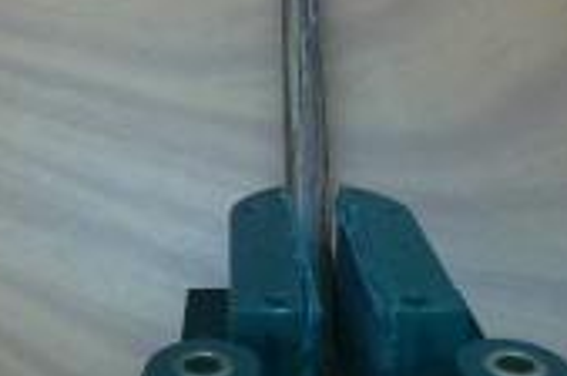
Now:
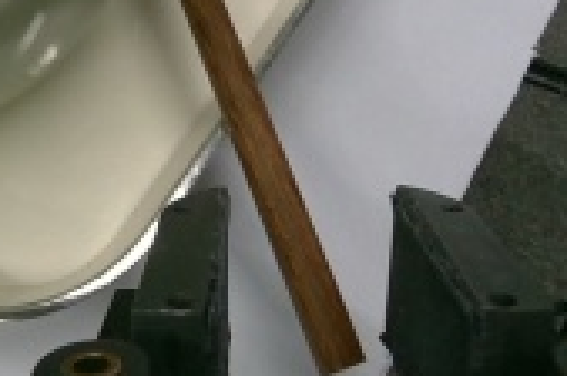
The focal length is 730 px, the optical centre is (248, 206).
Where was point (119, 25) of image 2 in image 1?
out of view
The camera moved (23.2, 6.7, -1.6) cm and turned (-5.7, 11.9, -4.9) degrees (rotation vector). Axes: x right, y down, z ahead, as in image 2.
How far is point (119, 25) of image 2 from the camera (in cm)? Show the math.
Match in image 1: out of view, so can't triangulate
Depth ~ 15.0 cm
